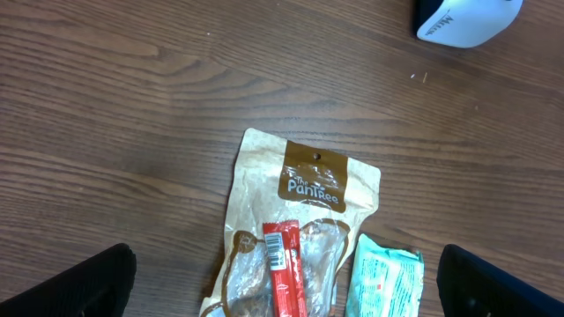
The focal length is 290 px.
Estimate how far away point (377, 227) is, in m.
0.32
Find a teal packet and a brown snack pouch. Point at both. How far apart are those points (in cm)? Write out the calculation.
Teal packet: pixel (386, 281), depth ~ 28.8 cm
Brown snack pouch: pixel (300, 183), depth ~ 27.2 cm
Difference across the image ~ 13.3 cm
Depth difference = 28.8 - 27.2 = 1.6 cm
Total distance = sqrt(difference across the image**2 + depth difference**2) = sqrt(13.3**2 + 1.6**2) = 13.4 cm
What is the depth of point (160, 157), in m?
0.27
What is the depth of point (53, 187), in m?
0.25
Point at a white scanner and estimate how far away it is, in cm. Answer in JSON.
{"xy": [456, 23], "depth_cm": 30.2}
